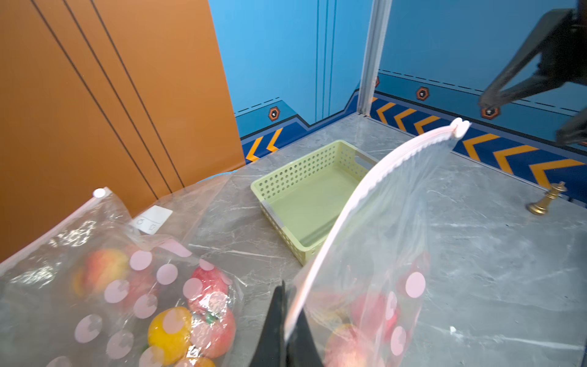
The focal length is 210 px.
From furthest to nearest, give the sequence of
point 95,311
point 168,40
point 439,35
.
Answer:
1. point 439,35
2. point 168,40
3. point 95,311

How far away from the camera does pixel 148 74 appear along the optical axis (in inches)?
17.22

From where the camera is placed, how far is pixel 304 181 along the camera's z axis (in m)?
0.575

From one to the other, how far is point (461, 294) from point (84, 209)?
65.1cm

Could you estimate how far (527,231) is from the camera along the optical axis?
0.437 meters

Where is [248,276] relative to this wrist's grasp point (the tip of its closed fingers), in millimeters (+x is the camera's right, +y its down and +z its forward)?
(-77, 127, 310)

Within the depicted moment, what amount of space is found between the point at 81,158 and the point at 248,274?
0.421m

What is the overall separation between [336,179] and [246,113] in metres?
0.323

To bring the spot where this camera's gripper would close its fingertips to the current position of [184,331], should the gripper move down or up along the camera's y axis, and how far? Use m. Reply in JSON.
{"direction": "down", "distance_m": 0.138}

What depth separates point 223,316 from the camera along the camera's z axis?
1.004ft

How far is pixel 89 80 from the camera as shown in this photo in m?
0.389

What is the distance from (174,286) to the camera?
29.1cm

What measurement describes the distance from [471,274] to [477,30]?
0.600 m

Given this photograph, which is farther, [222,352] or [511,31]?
[511,31]

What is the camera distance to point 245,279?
40.2cm

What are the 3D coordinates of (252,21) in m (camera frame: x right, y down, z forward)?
(-0.085, -0.369, 0.513)

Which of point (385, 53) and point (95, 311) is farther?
point (385, 53)

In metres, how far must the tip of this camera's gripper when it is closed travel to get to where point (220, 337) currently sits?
0.275

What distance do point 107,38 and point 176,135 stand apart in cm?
20.7

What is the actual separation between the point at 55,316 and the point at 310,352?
1.161 feet

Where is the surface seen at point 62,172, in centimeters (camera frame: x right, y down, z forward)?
(-46.6, -1.5, 42.6)

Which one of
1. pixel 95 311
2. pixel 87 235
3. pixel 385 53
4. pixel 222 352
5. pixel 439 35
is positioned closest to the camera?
pixel 95 311

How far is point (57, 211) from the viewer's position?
0.453 metres

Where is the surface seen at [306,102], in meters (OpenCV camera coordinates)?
(0.068, -0.261, 0.740)

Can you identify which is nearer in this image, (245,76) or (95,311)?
(95,311)

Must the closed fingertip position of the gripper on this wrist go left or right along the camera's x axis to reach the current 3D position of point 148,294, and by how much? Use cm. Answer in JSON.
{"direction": "left", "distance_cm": 18.4}

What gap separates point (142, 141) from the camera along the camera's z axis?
1.603ft
